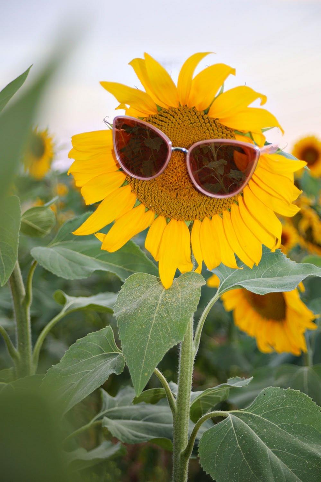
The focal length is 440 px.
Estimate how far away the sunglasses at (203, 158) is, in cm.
52.5
